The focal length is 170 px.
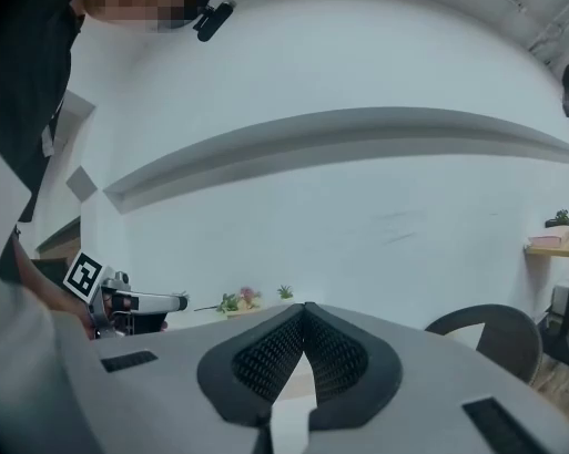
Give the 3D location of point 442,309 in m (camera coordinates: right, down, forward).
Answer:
(0.720, 0.399, 0.546)

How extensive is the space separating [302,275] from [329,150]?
1.849ft

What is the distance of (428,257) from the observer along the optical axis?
0.579m

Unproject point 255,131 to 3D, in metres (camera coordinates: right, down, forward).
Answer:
(-0.125, -0.391, 0.634)

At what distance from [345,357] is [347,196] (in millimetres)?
679

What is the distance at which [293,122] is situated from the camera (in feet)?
1.975

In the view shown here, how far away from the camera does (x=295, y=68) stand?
0.584 m

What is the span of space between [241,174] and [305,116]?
0.387 meters

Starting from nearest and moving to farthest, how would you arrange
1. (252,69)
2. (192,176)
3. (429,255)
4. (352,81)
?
(352,81) → (429,255) → (252,69) → (192,176)

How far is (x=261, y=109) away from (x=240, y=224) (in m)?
0.499

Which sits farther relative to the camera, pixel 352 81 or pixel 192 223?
pixel 192 223

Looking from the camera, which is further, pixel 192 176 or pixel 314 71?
pixel 192 176

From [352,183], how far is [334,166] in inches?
4.21

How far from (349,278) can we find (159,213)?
3.473 feet

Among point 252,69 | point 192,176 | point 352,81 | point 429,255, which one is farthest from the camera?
point 192,176

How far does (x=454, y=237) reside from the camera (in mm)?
553

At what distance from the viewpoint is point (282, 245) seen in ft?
2.342

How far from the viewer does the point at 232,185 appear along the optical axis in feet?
2.551

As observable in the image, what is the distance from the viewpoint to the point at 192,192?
825 mm

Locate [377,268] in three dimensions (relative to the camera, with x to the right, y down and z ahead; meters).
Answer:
(0.383, 0.177, 0.627)

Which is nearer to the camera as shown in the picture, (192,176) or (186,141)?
(186,141)

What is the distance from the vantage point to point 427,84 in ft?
1.496

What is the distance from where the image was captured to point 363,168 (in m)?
0.659
